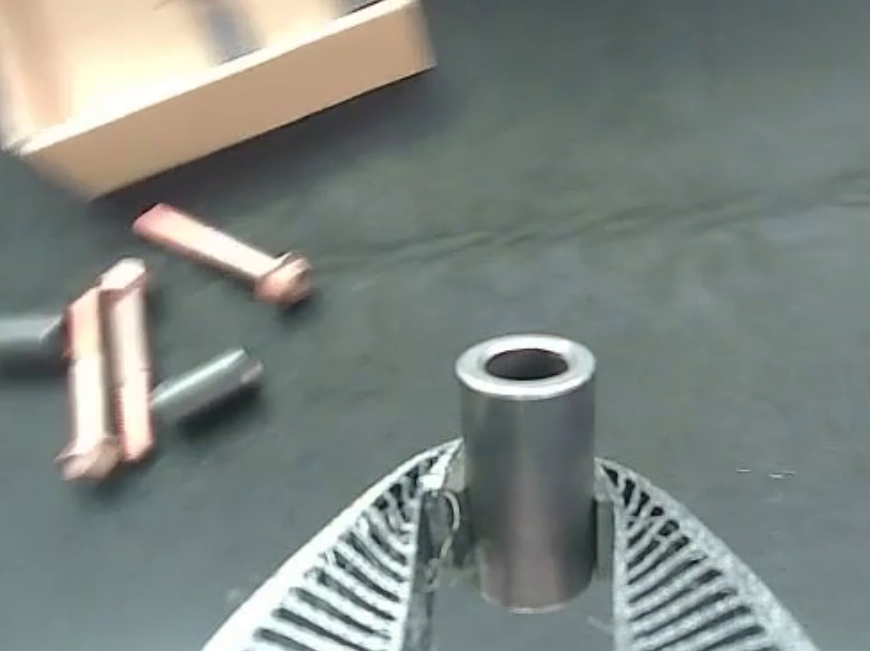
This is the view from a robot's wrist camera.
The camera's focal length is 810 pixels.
The real width of the upright sleeve near 525,404 is roughly 20 mm.
The actual length of the upright sleeve near 525,404 is close to 44 mm.
The photo places the upright sleeve near 525,404 at a depth of 115 mm.
